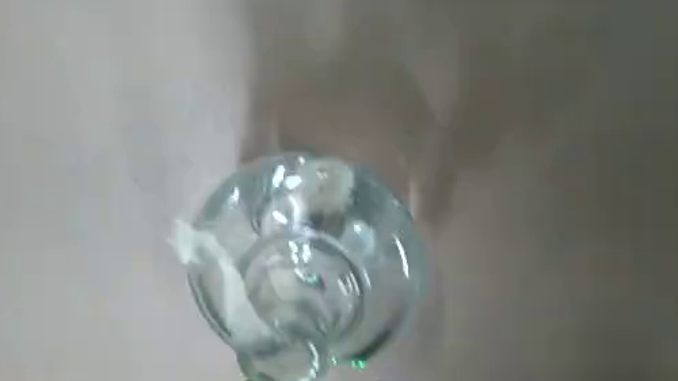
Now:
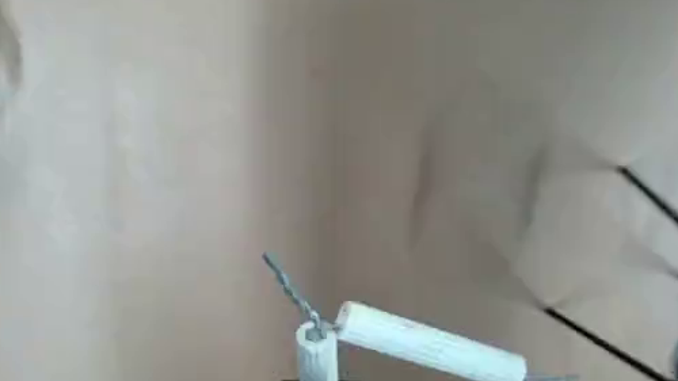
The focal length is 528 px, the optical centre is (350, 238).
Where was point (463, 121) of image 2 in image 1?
out of view
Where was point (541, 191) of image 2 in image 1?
out of view
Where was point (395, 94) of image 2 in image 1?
out of view
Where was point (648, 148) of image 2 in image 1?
out of view
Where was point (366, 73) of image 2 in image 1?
out of view
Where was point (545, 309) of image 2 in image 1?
out of view
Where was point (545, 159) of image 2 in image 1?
out of view
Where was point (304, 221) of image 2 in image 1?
out of view
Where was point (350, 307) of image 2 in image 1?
moved
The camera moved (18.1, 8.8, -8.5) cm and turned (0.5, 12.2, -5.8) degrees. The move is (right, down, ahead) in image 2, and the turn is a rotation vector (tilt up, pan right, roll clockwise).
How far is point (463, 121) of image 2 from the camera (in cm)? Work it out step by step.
In image 1: out of view, so can't triangulate
Estimated depth ≈ 33.5 cm
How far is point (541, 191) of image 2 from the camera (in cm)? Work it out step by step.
In image 1: out of view, so can't triangulate
Estimated depth ≈ 36.1 cm
